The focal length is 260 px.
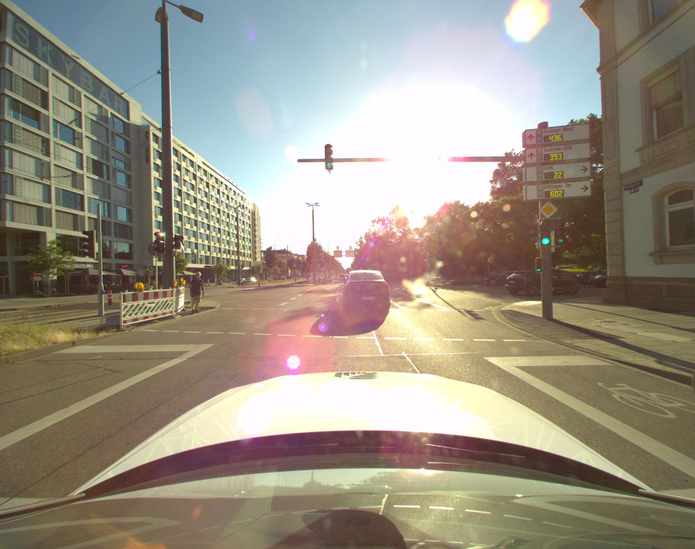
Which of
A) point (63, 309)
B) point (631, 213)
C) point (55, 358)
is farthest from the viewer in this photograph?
point (63, 309)

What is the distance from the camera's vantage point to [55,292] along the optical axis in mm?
31850

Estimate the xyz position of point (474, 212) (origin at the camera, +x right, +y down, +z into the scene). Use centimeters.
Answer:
(1687, -818, 3589)

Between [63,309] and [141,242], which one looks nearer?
[63,309]

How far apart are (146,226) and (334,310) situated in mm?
55165

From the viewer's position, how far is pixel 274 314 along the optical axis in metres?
10.3

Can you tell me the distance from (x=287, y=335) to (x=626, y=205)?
12884mm

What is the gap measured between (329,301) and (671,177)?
14.0 meters

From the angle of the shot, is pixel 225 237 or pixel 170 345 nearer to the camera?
pixel 170 345

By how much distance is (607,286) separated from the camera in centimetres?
1027

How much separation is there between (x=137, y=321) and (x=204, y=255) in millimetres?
67227

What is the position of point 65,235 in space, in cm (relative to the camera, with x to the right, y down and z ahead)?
(-4071, -521, 3685)

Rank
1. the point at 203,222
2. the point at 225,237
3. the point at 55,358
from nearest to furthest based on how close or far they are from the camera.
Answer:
the point at 55,358 → the point at 203,222 → the point at 225,237

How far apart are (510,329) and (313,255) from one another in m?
39.7

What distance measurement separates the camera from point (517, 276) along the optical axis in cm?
1596

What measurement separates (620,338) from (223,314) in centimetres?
1223

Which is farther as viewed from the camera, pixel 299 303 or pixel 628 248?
pixel 299 303

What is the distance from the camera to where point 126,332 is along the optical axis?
731 centimetres

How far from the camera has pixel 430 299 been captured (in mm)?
14722

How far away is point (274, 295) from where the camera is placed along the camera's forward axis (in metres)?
19.8

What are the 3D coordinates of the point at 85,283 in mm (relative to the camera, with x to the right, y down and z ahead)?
(-40298, 1618, 39341)

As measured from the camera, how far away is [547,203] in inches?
322

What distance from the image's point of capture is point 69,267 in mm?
37053
